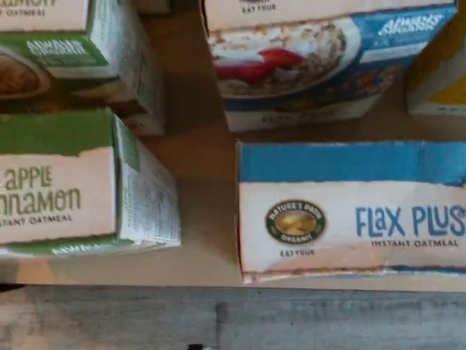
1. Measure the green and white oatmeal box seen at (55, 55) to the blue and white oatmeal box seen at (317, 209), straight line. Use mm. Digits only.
160
